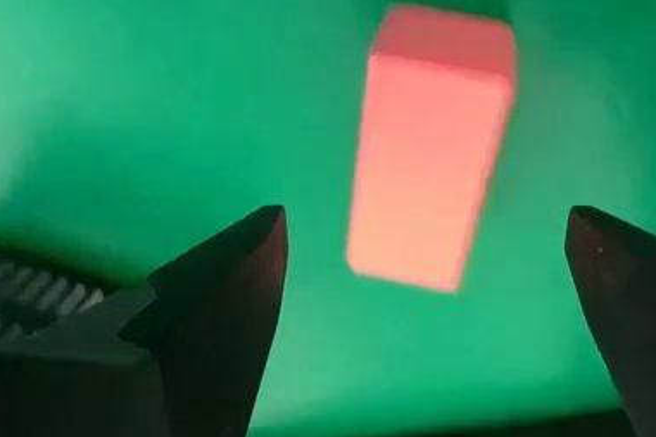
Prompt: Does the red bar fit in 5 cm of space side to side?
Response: Yes

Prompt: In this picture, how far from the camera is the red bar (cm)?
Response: 12.5

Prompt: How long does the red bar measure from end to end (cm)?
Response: 7.0

